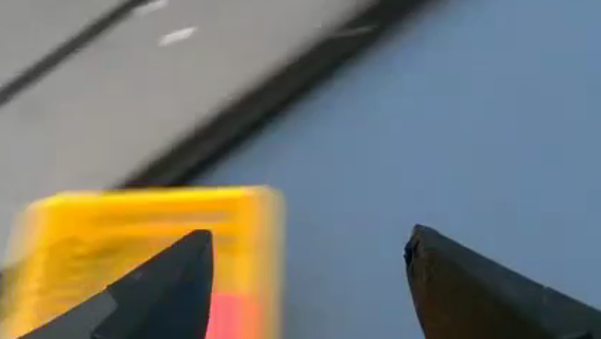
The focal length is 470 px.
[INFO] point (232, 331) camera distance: 8 inches
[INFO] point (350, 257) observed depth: 10 inches
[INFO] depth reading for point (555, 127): 10 inches
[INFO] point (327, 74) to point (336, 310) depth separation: 2 inches
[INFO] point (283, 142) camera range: 11 inches
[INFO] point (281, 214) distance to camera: 10 inches
